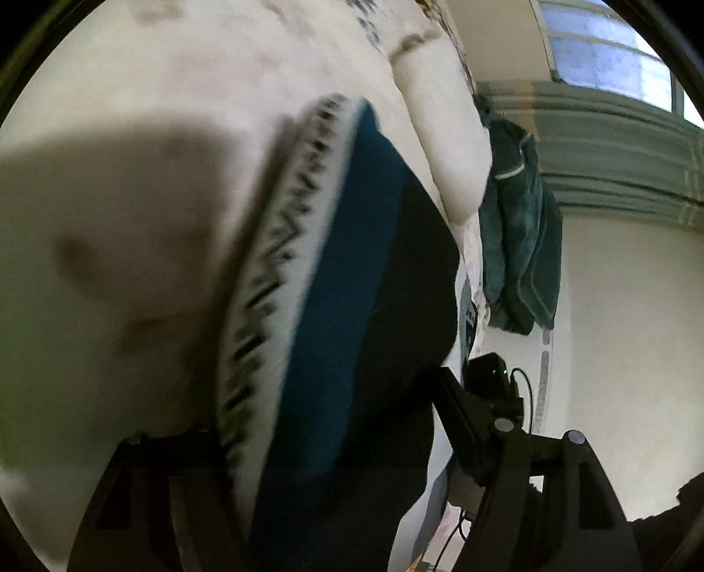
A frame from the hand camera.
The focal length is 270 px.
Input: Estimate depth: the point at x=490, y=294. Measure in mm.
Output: about 883 millimetres
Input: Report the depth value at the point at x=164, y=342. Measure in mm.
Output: about 63 millimetres
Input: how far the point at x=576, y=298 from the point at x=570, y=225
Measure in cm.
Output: about 53.6 centimetres
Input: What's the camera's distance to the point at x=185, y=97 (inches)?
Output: about 2.1 inches
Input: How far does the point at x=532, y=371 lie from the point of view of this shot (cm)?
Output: about 94.5 centimetres
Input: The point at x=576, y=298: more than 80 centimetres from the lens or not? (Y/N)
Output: Y
